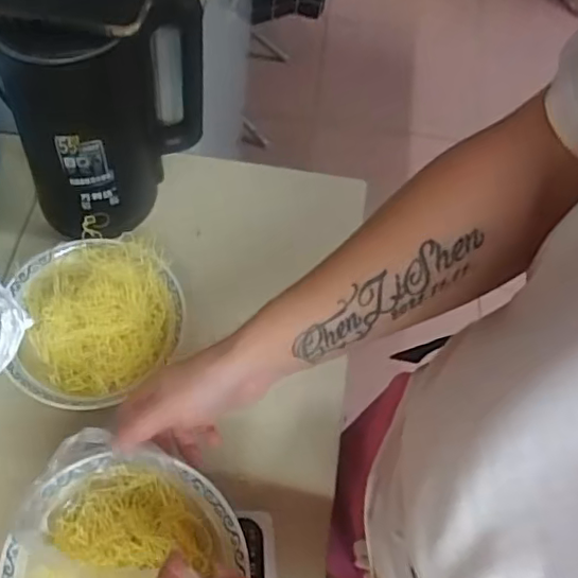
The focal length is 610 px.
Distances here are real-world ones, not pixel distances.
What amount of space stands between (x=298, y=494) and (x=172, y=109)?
1.411 ft

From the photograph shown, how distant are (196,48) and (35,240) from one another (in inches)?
11.32

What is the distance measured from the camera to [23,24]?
0.510 meters

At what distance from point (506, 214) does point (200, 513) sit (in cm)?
30.1

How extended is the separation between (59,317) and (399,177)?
167.2 centimetres

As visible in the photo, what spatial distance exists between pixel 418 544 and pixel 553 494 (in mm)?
88

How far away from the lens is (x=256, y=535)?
54.2 cm

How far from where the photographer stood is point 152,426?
44.5 cm

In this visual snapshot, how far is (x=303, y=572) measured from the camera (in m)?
0.538

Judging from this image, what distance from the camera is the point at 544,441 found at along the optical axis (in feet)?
0.966

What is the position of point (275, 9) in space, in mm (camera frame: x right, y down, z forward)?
(-44, -538, 1251)

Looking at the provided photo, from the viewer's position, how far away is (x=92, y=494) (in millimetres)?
450

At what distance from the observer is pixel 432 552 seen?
34.0cm

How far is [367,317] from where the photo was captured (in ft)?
1.463

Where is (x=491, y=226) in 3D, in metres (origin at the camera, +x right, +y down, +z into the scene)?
(0.120, -0.036, 0.415)

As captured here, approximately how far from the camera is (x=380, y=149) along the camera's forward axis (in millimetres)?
2140

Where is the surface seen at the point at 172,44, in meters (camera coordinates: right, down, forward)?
(-0.122, -0.238, 0.612)
